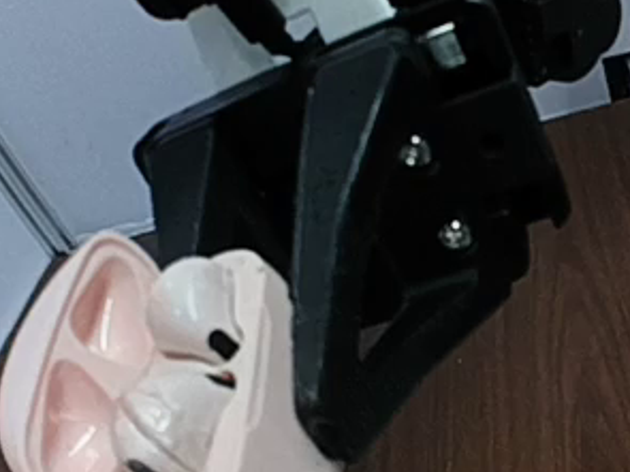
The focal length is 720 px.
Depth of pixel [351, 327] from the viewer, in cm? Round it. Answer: ~11 centimetres
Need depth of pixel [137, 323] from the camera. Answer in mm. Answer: ~114 millimetres
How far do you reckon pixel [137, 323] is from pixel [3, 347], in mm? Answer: ~733 millimetres
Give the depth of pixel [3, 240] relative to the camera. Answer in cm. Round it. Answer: ~84 centimetres
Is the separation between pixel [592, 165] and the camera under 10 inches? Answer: no
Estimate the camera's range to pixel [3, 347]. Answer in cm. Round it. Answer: ~76 centimetres
